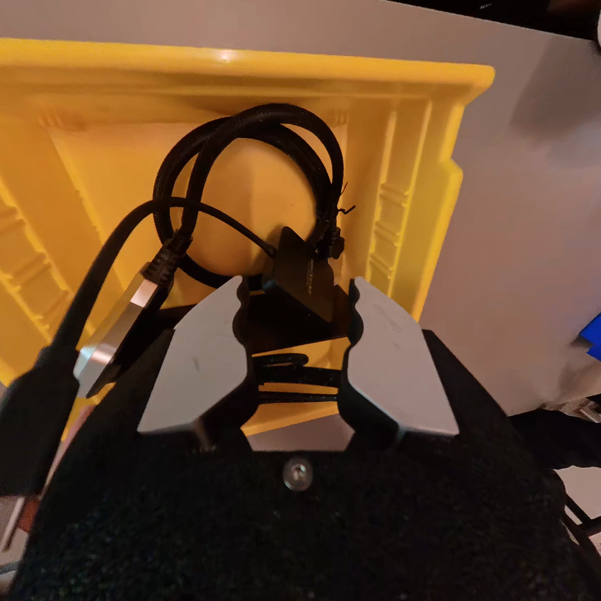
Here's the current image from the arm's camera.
Distance of the point at (x=514, y=205) from the lens? Don't use digits.

twenty-six centimetres

Compute the norm of the vector from the point at (x=514, y=205) to the point at (x=357, y=229). Don't use digits.

nineteen centimetres

How far does the point at (x=198, y=470) lie from the point of view of this shot? Don't use digits.

five centimetres

Depth of the point at (x=357, y=229) from the viewer? Don't use digits.

nineteen centimetres

What is the depth value of the point at (x=130, y=253)? Don't use digits.

nineteen centimetres

Depth reading at the point at (x=442, y=109)? Don't use digits.

eleven centimetres

Find the distance between the point at (x=558, y=47) and the camera. Don't use digits.

nineteen centimetres

Can you tell how far the point at (x=289, y=169) is from the camera? Don't use digits.

nineteen centimetres

